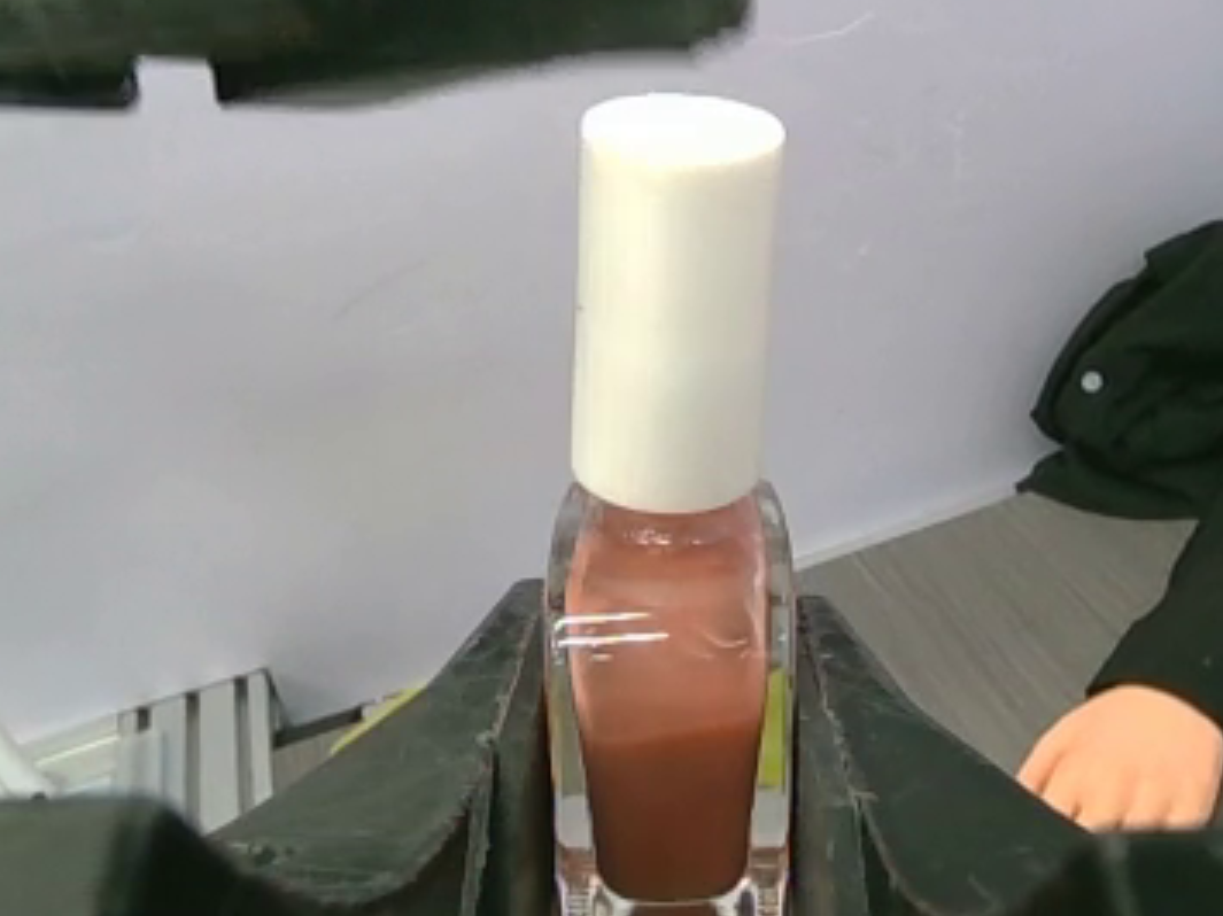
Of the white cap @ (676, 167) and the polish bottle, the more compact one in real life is the white cap.
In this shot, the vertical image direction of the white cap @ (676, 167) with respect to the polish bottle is up.
